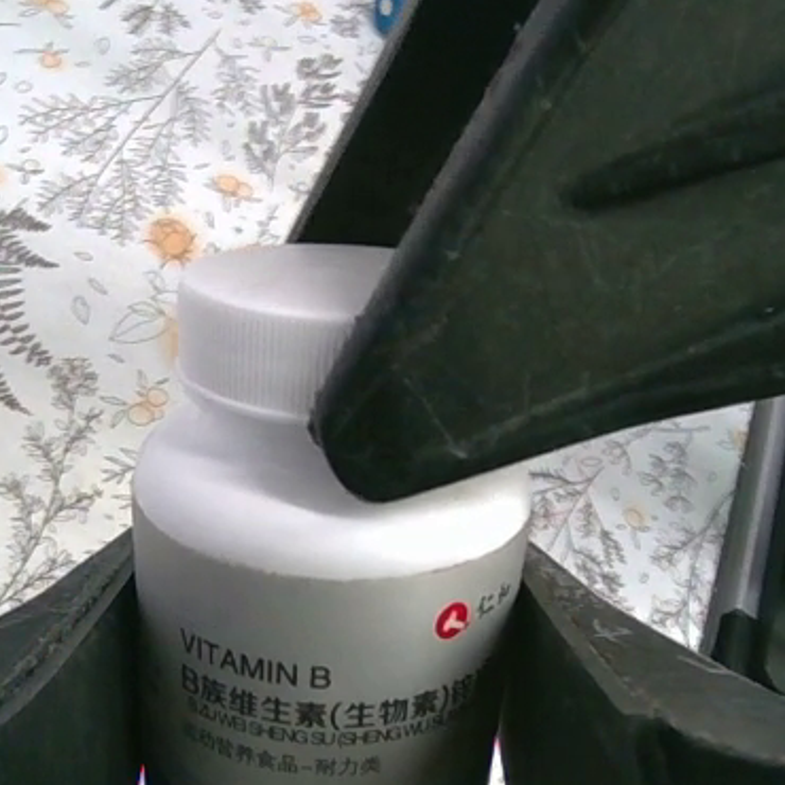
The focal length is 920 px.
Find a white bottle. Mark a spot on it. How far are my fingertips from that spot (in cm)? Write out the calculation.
Where the fingertips would meet: at (321, 549), depth ≈ 14.9 cm
White bottle: at (321, 599), depth ≈ 9.6 cm
Forward = object depth - fingertip depth = 9.6 - 14.9 = -5.3 cm
Right of the fingertips ≈ 0.1 cm
Down from the fingertips ≈ -0.1 cm
Straight-line distance = √(forward² + right² + down²) = √((-5.3)² + 0.1² + (-0.1)²) = 5.3 cm
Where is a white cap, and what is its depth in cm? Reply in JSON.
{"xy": [272, 302], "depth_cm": 9.3}
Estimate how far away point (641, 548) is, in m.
0.399
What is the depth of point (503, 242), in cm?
8.1
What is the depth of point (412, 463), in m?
0.089
